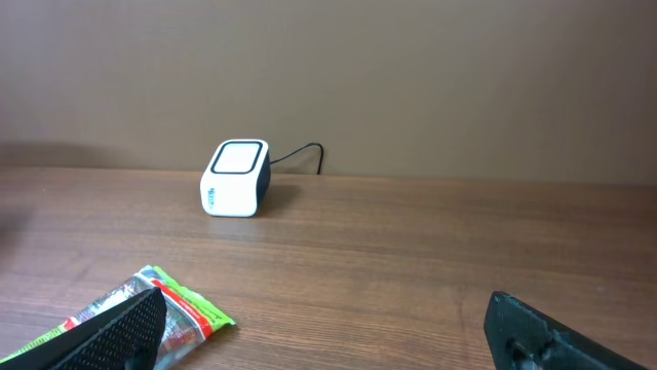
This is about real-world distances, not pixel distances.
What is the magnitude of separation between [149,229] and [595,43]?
0.708 m

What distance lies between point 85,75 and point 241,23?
0.349 meters

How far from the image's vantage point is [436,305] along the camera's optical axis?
0.337m

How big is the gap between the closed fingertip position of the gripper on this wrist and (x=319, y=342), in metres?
0.235

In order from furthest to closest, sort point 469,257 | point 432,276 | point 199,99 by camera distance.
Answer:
point 199,99, point 469,257, point 432,276

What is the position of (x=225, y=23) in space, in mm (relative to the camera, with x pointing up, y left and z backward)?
(270, 168, -557)

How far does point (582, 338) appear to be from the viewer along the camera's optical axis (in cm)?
6.6

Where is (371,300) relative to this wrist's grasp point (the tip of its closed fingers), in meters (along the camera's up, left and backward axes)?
(-0.087, -0.048, -0.251)

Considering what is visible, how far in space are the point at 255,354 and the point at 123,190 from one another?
47.6cm

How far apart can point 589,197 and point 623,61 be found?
0.206 meters

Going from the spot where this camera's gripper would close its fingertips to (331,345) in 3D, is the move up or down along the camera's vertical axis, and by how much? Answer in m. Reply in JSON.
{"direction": "down", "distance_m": 0.111}

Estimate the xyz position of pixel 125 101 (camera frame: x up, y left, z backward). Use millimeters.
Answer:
(164, 397, -657)

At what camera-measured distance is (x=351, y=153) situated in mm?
621

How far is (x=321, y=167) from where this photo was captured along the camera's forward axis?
0.644m

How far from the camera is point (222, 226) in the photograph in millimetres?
492

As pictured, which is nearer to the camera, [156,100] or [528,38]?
[528,38]

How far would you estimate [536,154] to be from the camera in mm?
563

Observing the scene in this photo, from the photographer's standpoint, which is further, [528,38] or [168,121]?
[168,121]

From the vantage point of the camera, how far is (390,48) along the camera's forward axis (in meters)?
0.529

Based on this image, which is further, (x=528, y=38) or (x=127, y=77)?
(x=127, y=77)

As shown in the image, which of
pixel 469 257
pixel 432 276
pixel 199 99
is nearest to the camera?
pixel 432 276

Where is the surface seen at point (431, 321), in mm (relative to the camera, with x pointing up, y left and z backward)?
(-132, -102, -320)

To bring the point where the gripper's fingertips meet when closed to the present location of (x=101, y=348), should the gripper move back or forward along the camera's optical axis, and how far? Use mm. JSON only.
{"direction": "back", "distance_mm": 26}

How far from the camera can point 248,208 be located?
1.651 ft

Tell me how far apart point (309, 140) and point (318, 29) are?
0.626 feet

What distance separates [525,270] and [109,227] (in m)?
0.569

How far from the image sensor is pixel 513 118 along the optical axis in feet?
1.784
